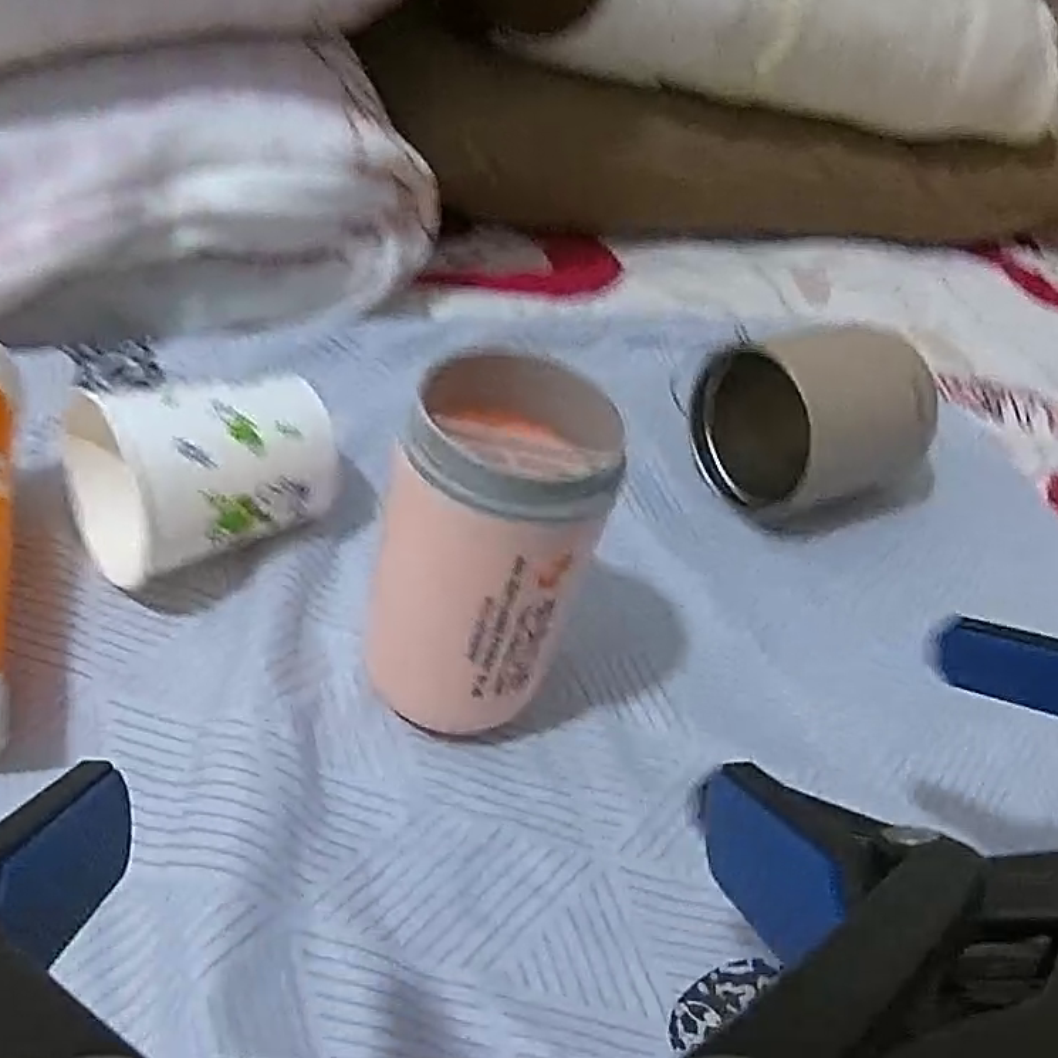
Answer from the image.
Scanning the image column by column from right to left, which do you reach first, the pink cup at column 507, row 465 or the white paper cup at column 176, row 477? the pink cup
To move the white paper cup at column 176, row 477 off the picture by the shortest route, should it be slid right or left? left
